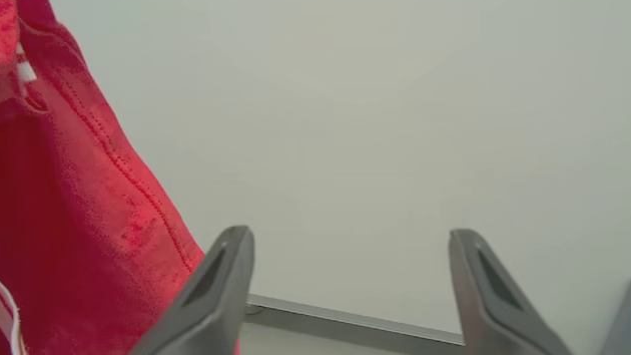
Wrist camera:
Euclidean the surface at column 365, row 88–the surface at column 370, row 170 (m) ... 0.100
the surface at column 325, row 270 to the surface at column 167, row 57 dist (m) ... 0.336
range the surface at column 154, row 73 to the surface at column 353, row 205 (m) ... 0.290
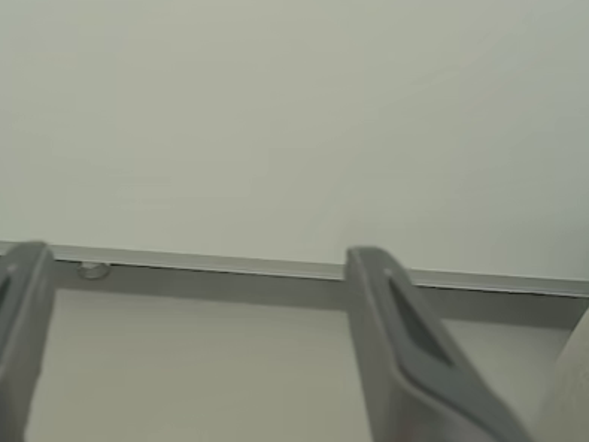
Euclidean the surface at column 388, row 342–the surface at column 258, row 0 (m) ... 0.510
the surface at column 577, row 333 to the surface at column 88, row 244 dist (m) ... 0.453
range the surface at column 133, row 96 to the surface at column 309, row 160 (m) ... 0.164
